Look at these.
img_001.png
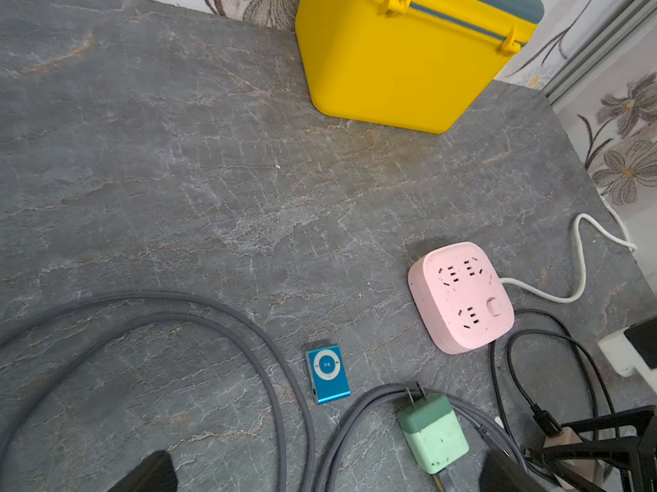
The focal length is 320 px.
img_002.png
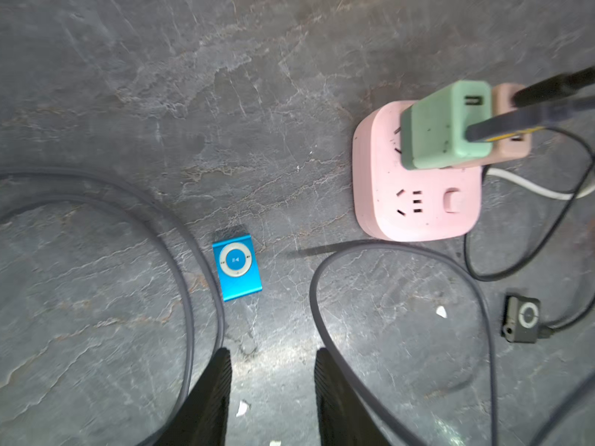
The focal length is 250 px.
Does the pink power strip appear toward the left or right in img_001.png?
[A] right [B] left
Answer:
A
